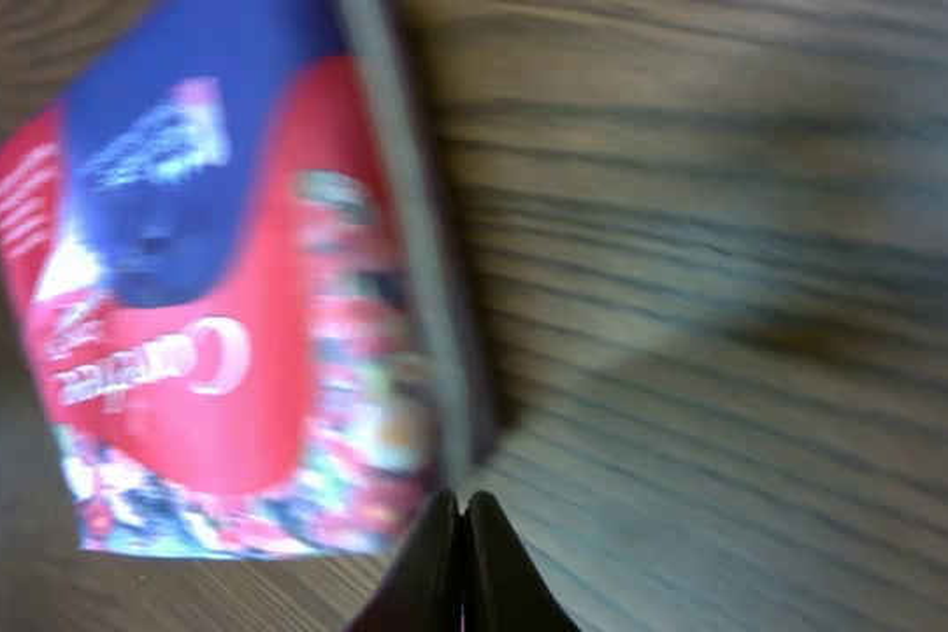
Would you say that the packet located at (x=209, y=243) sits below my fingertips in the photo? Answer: No.
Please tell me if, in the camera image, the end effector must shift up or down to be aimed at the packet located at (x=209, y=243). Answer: Up.
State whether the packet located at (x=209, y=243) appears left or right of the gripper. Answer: Left.
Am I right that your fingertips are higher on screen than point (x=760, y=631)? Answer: Yes.
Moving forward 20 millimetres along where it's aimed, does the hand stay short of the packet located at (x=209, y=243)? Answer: Yes.
